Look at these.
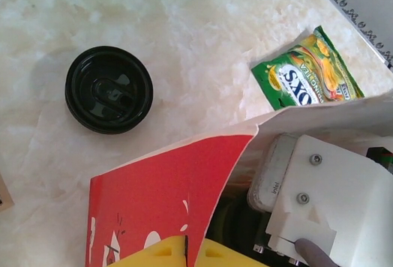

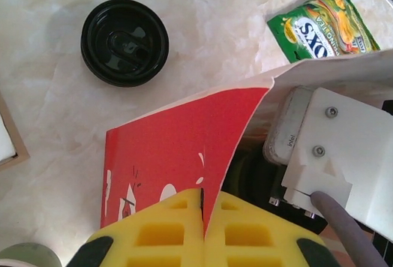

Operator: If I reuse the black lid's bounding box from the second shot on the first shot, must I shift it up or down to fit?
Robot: down
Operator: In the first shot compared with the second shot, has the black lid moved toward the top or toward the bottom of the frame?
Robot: toward the bottom
